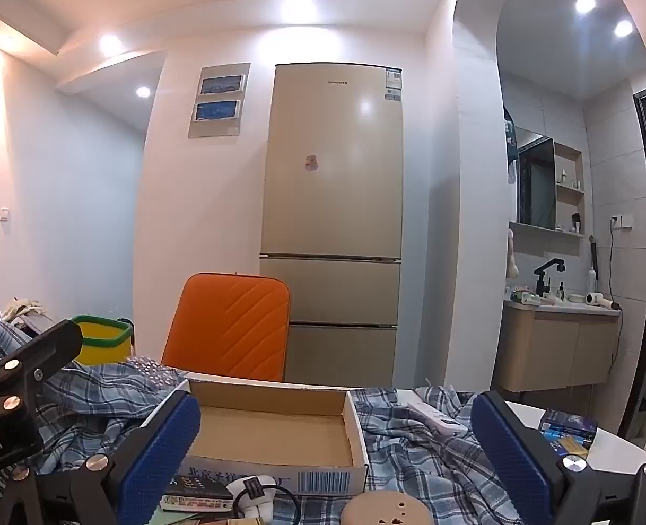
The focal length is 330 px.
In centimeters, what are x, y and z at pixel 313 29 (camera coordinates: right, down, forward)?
(-7.8, -146.7, 166.1)

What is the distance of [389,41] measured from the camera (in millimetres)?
1651

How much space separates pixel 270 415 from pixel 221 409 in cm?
7.2

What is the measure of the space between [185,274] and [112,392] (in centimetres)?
143.6

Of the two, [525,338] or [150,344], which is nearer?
[525,338]

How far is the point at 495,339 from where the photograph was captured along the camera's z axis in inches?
47.95

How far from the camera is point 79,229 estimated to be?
244.4cm

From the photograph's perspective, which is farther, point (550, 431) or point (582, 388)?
point (582, 388)

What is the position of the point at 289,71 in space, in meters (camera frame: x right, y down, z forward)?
(-0.141, -0.785, 1.163)

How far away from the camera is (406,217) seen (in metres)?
1.672

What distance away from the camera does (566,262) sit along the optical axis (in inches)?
63.25

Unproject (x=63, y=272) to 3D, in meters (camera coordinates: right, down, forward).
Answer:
(-2.360, 0.014, 2.273)

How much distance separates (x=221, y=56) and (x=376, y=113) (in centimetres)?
122.6

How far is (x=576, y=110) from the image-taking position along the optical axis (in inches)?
63.20

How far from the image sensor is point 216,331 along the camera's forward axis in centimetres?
77.0

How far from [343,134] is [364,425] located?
1.037 metres

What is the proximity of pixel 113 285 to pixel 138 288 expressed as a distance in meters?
1.659

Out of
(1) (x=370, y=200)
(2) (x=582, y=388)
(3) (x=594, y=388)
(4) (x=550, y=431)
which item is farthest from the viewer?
(2) (x=582, y=388)

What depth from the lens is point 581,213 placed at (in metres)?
1.577

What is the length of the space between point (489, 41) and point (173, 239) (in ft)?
6.501

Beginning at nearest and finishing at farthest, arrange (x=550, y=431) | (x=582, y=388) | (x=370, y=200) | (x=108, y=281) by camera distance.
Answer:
(x=550, y=431)
(x=370, y=200)
(x=582, y=388)
(x=108, y=281)

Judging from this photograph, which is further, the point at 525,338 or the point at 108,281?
the point at 108,281

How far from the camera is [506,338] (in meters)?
1.281
